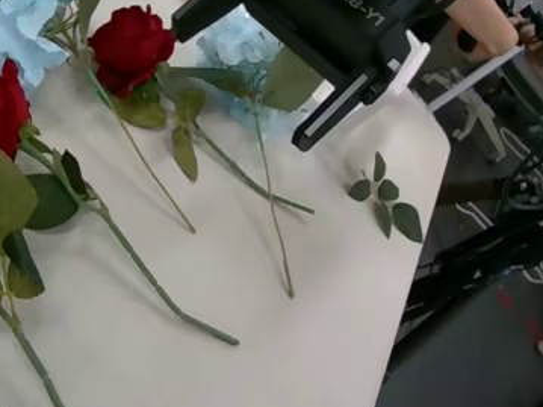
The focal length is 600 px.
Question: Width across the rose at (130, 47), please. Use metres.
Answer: About 0.081 m across.

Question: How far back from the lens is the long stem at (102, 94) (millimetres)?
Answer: I'd estimate 551 mm.

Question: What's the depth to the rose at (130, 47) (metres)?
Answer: It's about 0.547 m away.

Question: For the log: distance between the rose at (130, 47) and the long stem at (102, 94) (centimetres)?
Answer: About 5.1 cm, straight-line.

